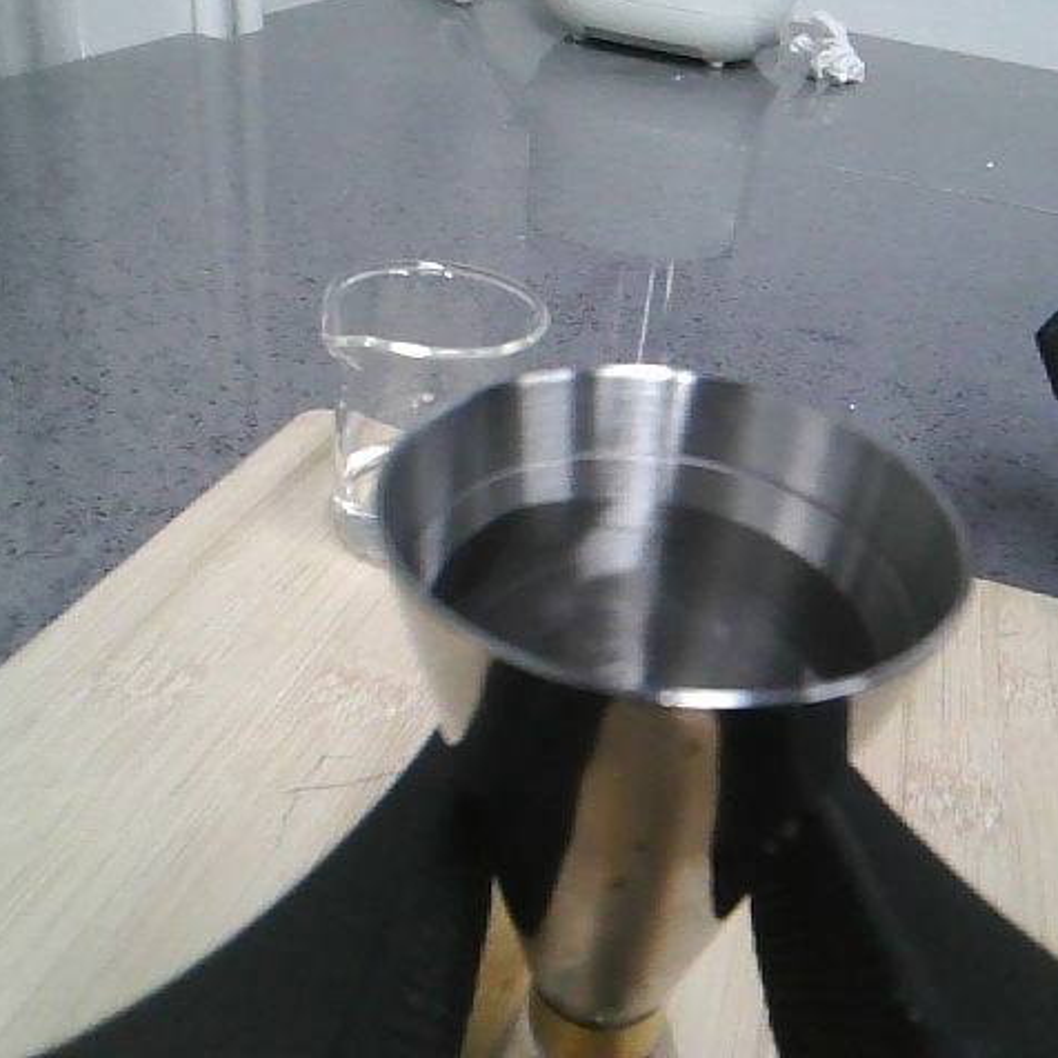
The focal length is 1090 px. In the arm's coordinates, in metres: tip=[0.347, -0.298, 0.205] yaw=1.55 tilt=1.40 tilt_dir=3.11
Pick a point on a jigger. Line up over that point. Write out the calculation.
Jigger: pixel (667, 574)
Spot straight below the gripper: (628, 791)
Gap right in the image ≈ 0.001 m
Gap up in the image ≈ 0.011 m
Image right, in the arm's axes = (cos(yaw), sin(yaw)) = (cos(1.55), sin(1.55)) = (0.021, 1.000)
Image up, in the arm's axes = (-sin(yaw), cos(yaw)) = (-1.000, 0.021)
Move = gap right × image right + gap up × image up = 0.001 × (0.021, 1.000) + 0.011 × (-1.000, 0.021) = (-0.011, 0.001) m
New position = tip + move = (0.347, -0.298) + (-0.011, 0.001) = (0.336, -0.297) m
Length of the move = √((-0.011)² + 0.001²) = 0.011 m
Lined up to begin with (within 0.02 m)? 0.011 < 0.02, so yes
